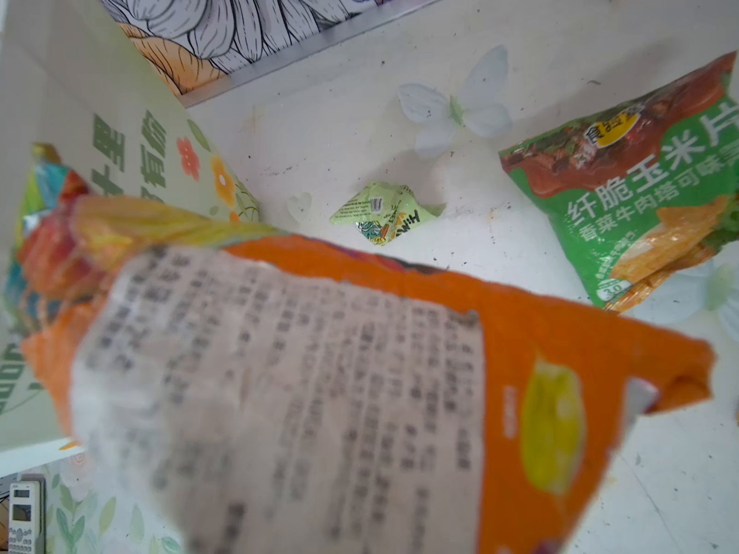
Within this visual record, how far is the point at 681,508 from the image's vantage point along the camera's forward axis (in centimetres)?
20.8

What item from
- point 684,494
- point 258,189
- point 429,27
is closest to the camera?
point 684,494

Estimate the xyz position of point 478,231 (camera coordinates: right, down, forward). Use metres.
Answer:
(0.099, -0.038, 0.283)

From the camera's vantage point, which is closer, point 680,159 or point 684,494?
point 680,159

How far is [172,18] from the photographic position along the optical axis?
377 millimetres

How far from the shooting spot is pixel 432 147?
0.31 meters

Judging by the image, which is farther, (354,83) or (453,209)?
(354,83)

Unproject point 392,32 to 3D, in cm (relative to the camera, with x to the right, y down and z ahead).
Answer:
(2.4, -24.3, 34.3)

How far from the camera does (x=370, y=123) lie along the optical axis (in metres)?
0.34

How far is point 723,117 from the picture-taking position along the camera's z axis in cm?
16.6

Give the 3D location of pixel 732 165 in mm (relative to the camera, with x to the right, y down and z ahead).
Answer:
(188, -54, 165)

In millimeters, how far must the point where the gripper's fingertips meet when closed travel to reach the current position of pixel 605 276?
217

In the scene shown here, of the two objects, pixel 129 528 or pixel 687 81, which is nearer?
pixel 687 81

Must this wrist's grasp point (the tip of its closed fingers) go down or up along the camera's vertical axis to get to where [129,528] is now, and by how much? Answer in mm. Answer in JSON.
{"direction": "down", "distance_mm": 265}

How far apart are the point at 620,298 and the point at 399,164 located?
0.709 ft

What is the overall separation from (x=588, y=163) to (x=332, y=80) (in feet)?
0.92

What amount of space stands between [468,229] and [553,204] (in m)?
0.07

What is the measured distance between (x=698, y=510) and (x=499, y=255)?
0.693 ft

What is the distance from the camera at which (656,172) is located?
7.61 inches

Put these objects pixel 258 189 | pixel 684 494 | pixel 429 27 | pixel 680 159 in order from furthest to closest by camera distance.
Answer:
pixel 258 189
pixel 429 27
pixel 684 494
pixel 680 159

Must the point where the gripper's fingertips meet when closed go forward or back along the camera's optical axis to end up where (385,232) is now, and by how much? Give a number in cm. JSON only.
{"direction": "forward", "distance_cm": 19.0}

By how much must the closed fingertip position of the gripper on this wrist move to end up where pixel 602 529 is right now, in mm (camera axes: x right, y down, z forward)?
(175, 120, 130)

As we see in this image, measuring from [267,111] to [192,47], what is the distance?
0.429 ft

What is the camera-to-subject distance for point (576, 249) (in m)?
0.23

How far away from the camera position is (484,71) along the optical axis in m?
0.30

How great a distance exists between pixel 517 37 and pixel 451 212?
0.16 meters

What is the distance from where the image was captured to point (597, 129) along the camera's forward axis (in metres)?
0.21
